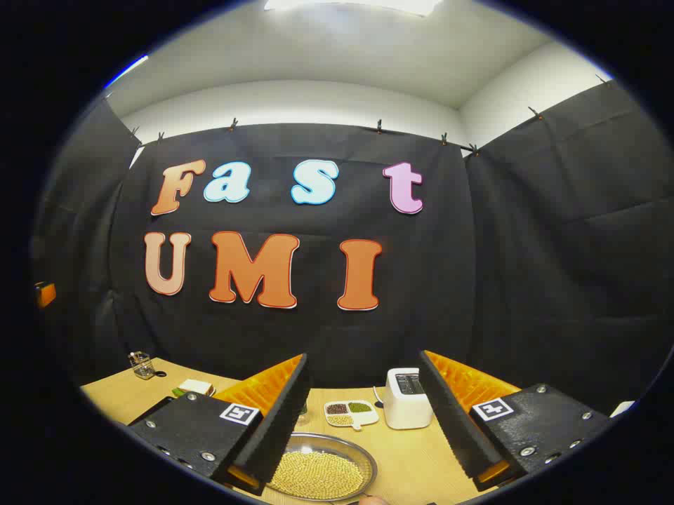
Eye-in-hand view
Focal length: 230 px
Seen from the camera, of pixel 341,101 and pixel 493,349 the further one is pixel 341,101.
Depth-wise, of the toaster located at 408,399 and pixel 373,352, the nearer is the toaster located at 408,399.
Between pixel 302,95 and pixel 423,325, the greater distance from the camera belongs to pixel 302,95.
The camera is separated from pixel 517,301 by 25.1 in.
